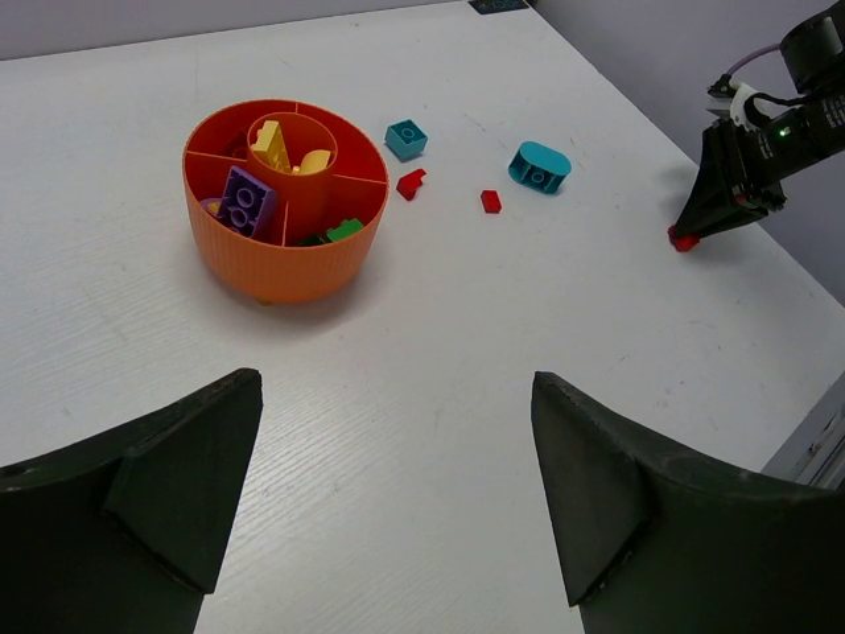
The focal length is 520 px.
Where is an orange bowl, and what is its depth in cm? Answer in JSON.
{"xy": [273, 271], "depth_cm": 36.6}
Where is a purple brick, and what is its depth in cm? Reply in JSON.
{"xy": [247, 208], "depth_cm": 35.4}
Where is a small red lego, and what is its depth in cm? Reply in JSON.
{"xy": [409, 184], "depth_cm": 52.4}
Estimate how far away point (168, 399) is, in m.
0.370
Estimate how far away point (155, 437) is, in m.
0.092
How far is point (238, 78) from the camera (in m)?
0.549
